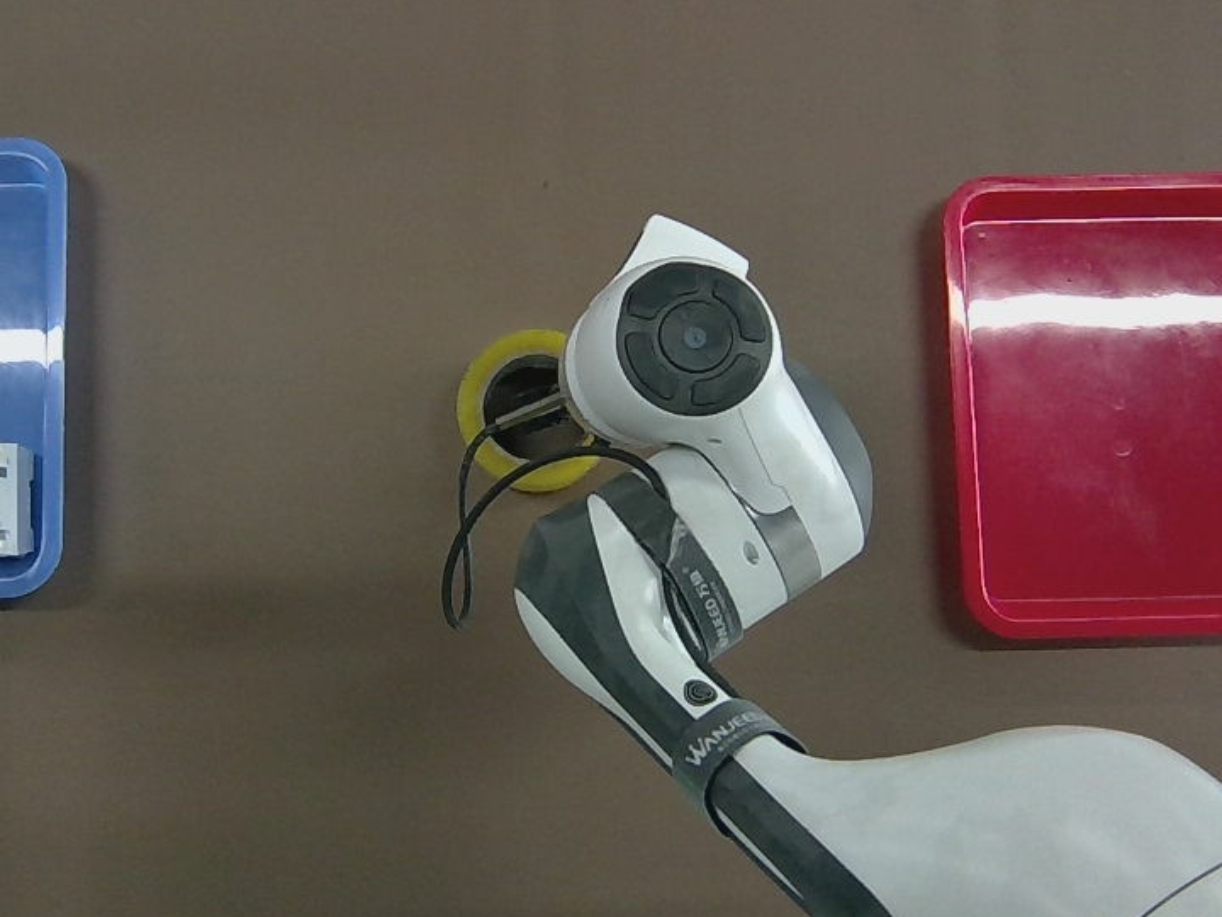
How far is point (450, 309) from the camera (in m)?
0.87
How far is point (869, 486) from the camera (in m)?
0.55
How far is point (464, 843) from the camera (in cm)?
82.4
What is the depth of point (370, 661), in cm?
84.2
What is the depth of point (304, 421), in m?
0.86
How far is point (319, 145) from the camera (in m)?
0.88
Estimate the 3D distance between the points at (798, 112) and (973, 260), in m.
0.17
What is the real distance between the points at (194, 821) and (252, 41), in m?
0.58
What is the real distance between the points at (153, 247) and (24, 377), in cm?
13.4
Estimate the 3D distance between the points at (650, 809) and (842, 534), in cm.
36.8
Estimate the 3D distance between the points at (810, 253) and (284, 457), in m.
0.42
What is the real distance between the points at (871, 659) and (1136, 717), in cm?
19.3
